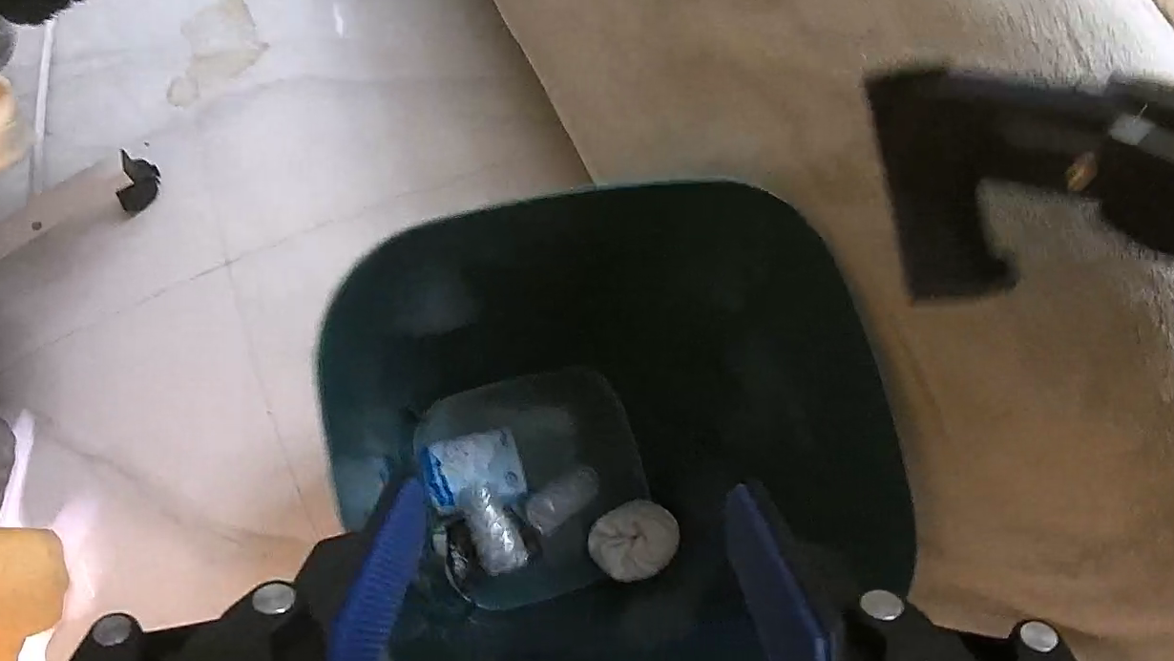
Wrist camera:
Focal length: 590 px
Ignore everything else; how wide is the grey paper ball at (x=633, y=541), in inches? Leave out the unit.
2.7
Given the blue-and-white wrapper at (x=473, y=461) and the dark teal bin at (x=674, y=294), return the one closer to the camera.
dark teal bin
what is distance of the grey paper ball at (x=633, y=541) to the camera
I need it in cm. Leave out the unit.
43.0
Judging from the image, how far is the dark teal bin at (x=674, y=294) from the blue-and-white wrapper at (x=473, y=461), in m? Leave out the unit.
0.205
